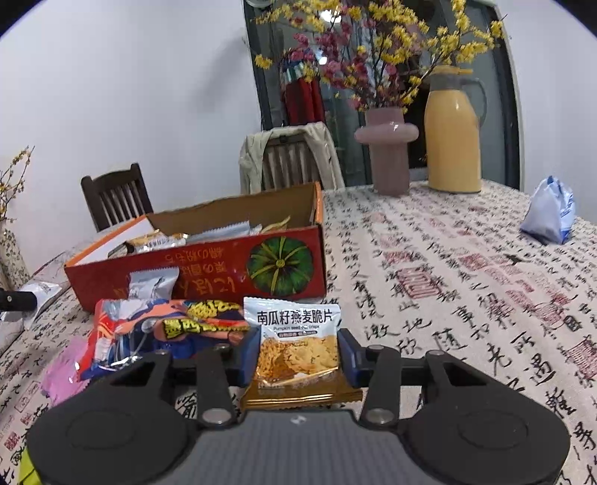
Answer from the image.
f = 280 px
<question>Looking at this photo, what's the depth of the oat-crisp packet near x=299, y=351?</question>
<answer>0.12 metres.</answer>
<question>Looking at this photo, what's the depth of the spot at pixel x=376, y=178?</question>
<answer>0.60 metres.</answer>
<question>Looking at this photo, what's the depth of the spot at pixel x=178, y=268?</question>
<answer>0.24 metres.</answer>
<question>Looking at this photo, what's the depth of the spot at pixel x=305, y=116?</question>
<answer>1.36 metres.</answer>
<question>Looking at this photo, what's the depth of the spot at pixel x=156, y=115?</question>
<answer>1.31 metres.</answer>
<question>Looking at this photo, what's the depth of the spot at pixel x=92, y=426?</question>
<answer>0.04 metres.</answer>
